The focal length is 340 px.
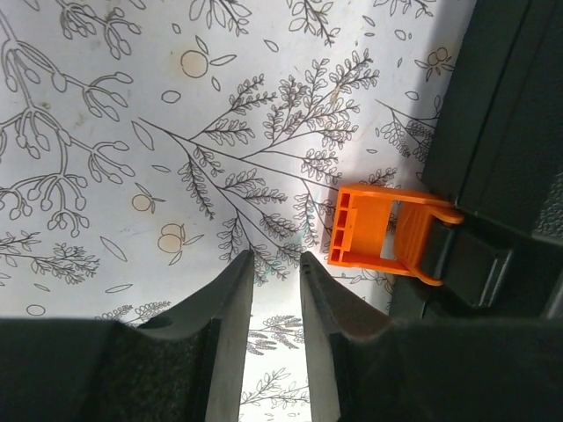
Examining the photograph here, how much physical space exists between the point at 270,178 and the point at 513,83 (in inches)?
3.44

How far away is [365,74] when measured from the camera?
0.430 feet

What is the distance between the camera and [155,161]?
0.414 feet

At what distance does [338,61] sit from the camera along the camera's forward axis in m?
0.127

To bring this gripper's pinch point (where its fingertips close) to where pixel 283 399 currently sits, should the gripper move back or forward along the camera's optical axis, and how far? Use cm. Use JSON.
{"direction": "forward", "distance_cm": 4.2}

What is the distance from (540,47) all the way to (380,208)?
2.98 inches

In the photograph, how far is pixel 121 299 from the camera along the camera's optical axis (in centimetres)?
14.5

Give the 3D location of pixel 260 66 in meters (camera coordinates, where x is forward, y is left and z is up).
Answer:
(0.122, 0.008, 0.053)

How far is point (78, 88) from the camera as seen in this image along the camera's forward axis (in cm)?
11.1

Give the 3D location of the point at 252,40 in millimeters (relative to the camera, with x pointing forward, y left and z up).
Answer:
(118, 11, 61)

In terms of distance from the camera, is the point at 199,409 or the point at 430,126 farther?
the point at 430,126

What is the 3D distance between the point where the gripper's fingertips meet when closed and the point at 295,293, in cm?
2.6

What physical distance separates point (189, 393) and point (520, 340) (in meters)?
0.049

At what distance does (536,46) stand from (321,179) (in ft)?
0.266

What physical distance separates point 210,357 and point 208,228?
0.085 metres

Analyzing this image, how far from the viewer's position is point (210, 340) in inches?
2.49

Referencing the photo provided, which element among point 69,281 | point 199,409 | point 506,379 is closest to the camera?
point 506,379

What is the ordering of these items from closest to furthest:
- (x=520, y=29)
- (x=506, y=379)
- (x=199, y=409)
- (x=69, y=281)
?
(x=506, y=379) < (x=199, y=409) < (x=520, y=29) < (x=69, y=281)

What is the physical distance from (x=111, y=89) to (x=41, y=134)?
28 mm

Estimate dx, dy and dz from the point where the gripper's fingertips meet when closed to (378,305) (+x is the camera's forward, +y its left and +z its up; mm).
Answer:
(30, -54, -29)

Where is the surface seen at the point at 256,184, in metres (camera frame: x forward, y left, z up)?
(0.138, 0.011, 0.013)

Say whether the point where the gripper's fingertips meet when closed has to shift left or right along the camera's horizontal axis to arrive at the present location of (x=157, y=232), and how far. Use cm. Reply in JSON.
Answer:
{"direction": "left", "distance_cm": 4.7}

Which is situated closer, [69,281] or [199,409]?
[199,409]

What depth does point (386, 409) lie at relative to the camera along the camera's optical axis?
1.67 inches

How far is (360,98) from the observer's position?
0.441 ft

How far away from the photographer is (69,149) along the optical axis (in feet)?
0.387

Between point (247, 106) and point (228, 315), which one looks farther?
point (247, 106)
